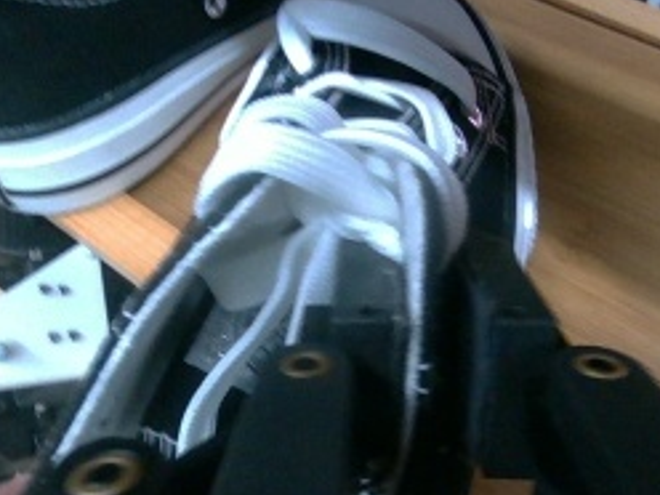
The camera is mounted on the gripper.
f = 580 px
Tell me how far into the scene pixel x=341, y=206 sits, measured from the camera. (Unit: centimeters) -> 10.4
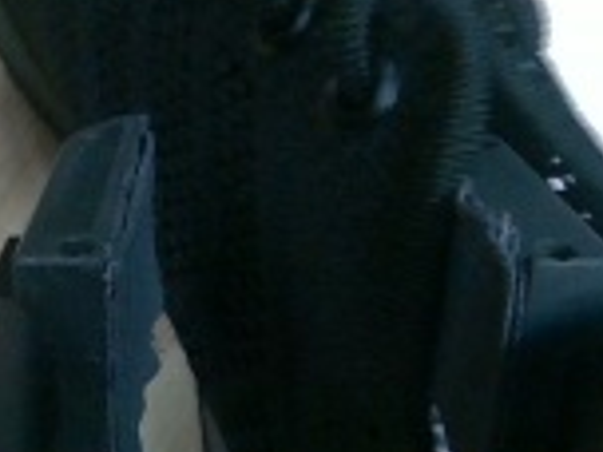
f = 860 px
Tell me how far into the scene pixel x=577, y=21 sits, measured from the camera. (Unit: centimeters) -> 22.9
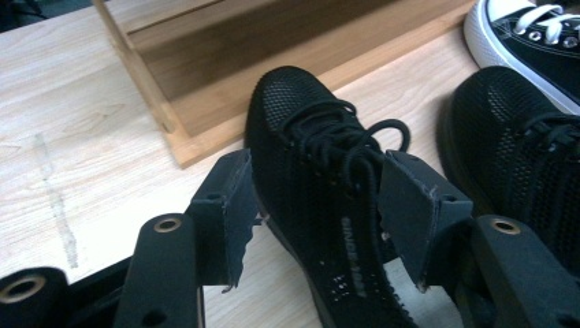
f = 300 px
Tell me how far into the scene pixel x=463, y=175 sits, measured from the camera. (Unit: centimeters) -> 24.6
